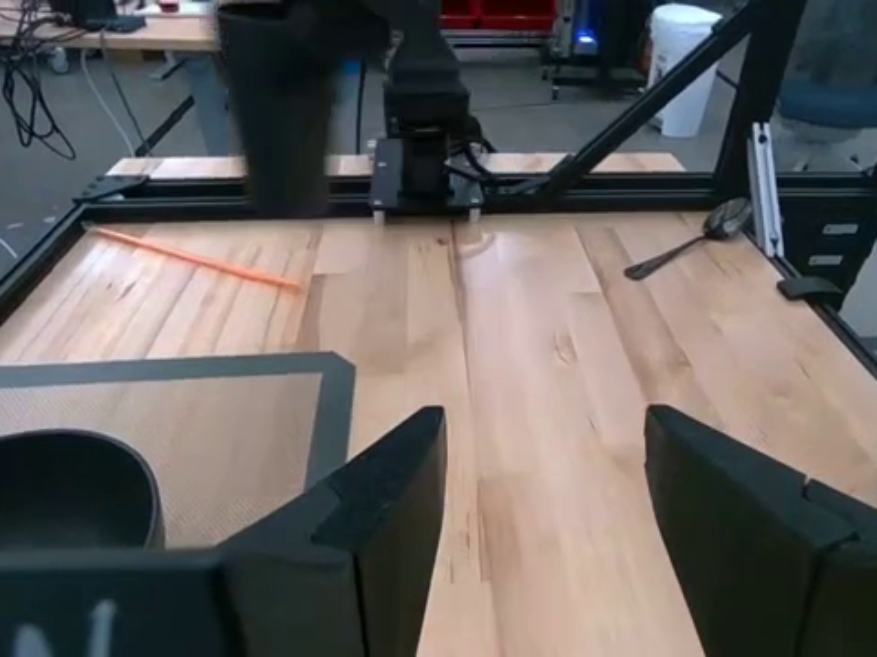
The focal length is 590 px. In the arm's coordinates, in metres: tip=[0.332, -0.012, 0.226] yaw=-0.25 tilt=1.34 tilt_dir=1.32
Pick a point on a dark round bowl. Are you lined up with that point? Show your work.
Dark round bowl: at (39, 490)
Where the gripper would land if lowered straight down: below the image
Error right in the image ≈ -0.253 m
Error up in the image ≈ 0.135 m
Image right, in the arm's axes = (cos(yaw), sin(yaw)) = (cos(-0.25), sin(-0.25)) = (0.969, -0.247)
Image up, in the arm's axes = (-sin(yaw), cos(yaw)) = (0.247, 0.969)
Move = error right × image right + error up × image up = -0.253 × (0.969, -0.247) + 0.135 × (0.247, 0.969) = (-0.212, 0.193) m
Goal = tip + move = (0.332, -0.012) + (-0.212, 0.193) = (0.120, 0.181) m
Distance to move = √((-0.212)² + 0.193²) = 0.287 m
Lined up (within 0.02 m)? 0.287 ≥ 0.02, so no
